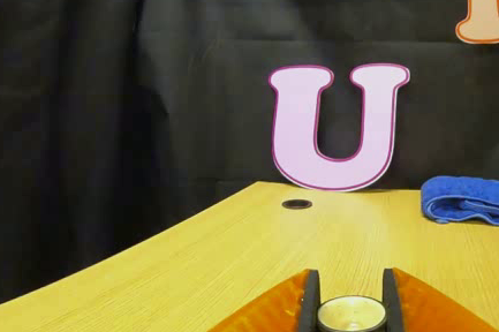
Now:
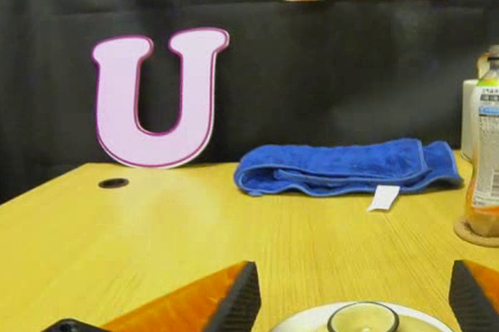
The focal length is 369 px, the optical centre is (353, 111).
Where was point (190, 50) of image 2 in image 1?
[372, 83]
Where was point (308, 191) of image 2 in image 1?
[490, 220]
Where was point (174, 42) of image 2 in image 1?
[355, 75]
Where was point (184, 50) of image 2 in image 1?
[366, 83]
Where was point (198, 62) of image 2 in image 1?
[380, 96]
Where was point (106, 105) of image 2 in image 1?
[284, 130]
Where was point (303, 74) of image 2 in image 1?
[480, 111]
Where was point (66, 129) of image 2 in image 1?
[239, 149]
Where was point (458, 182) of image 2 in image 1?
out of view
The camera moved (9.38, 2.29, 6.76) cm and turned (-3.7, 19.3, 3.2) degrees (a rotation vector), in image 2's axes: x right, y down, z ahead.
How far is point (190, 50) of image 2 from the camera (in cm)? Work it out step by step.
Same point in image 1: (372, 83)
Lens distortion: too large to triangulate
Depth ~ 64.0 cm
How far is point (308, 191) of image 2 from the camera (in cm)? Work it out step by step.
Same point in image 1: (490, 220)
Lens distortion: too large to triangulate
Depth ~ 47.6 cm
